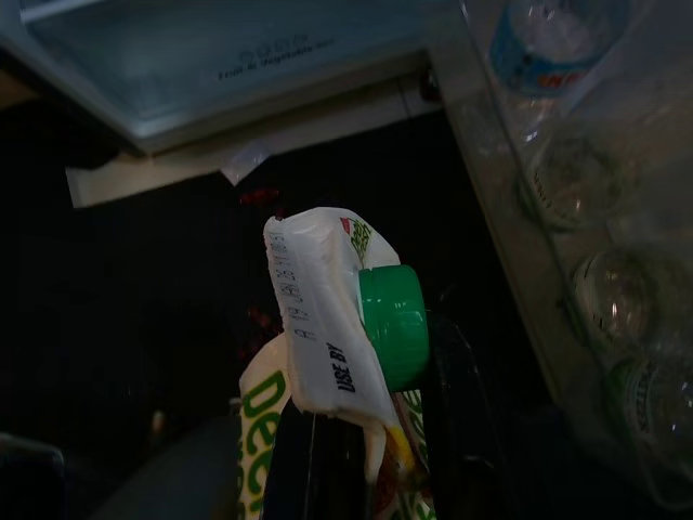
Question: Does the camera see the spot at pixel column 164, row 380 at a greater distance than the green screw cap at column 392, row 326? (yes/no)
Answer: Yes

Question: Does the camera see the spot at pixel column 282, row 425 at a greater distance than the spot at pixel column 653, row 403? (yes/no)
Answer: No

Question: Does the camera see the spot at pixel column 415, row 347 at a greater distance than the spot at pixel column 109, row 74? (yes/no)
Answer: No

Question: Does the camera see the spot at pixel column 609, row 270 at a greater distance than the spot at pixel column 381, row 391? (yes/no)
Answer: Yes

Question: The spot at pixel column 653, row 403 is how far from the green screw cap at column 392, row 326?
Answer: 239 mm

